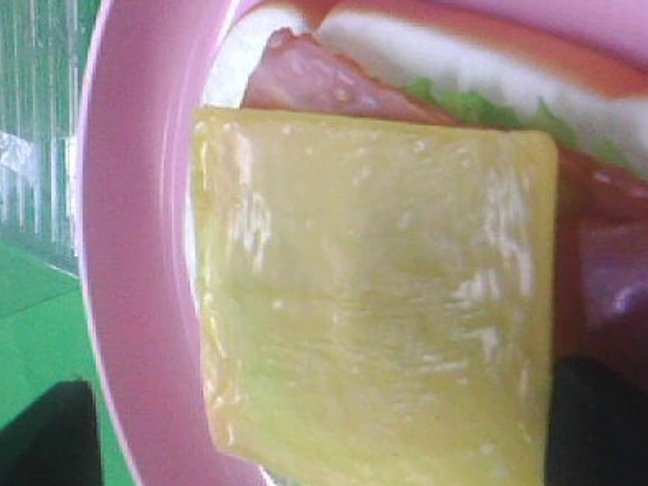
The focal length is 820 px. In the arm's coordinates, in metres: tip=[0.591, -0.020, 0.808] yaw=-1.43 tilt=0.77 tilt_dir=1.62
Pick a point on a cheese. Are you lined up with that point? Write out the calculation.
Cheese: pixel (374, 328)
Spot straight below the gripper: (409, 368)
Offset right in the picture ≈ -0.007 m
Offset up in the picture ≈ 0.005 m
Picture right, in the arm's axes = (cos(yaw), sin(yaw)) = (cos(-1.43), sin(-1.43)) = (0.140, -0.990)
Picture up, in the arm's axes = (-sin(yaw), cos(yaw)) = (0.990, 0.140)
Move = offset right × picture right + offset up × picture up = -0.007 × (0.140, -0.990) + 0.005 × (0.990, 0.140) = (0.004, 0.008) m
New position = tip + move = (0.591, -0.020) + (0.004, 0.008) = (0.595, -0.012) m
Length of the move = √(0.004² + 0.008²) = 0.009 m
Lined up (within 0.02 m)? 0.009 < 0.02, so yes
